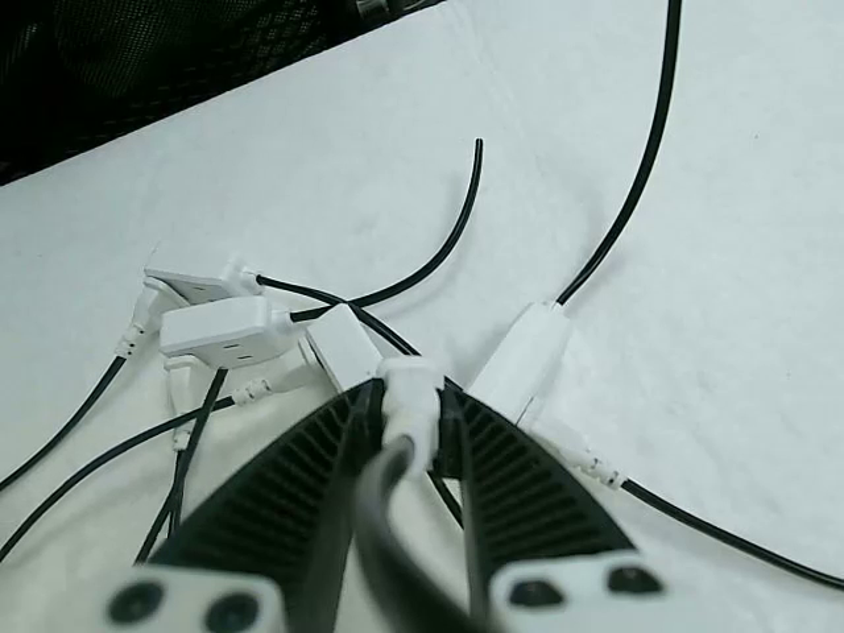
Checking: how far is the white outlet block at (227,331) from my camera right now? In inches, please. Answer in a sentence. The white outlet block at (227,331) is at a depth of 9.6 inches.
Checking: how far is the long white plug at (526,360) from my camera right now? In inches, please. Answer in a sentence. The long white plug at (526,360) is at a depth of 8.3 inches.
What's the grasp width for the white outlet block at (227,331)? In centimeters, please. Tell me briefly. The white outlet block at (227,331) measures 3.0 centimeters across.
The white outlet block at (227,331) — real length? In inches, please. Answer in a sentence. The longest visible dimension of the white outlet block at (227,331) is 2.1 inches.
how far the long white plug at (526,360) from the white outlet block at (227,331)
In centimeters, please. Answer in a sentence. The estimated distance from the white outlet block at (227,331) to the long white plug at (526,360) is 12.0 centimeters.
